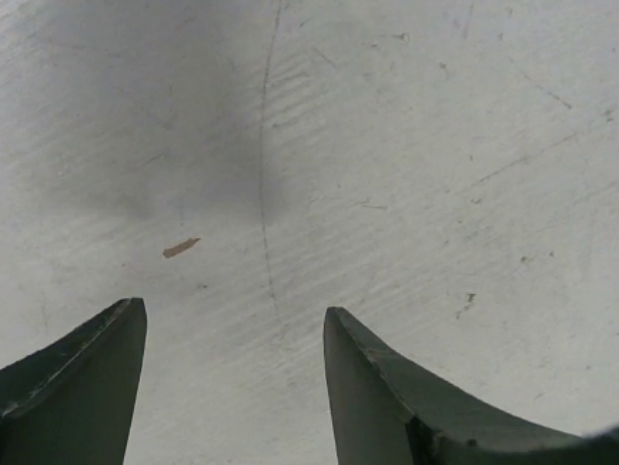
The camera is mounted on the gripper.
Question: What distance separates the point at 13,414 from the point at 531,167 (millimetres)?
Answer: 177 millimetres

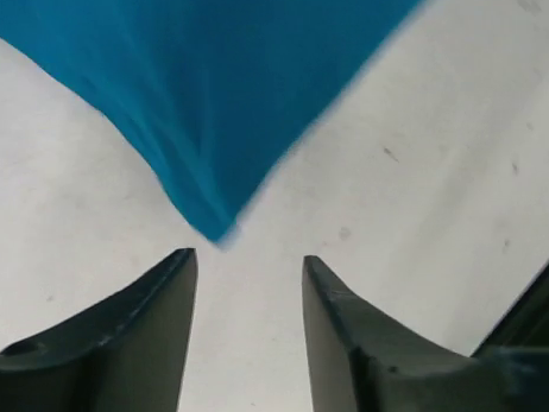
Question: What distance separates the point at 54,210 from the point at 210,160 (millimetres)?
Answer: 87 millimetres

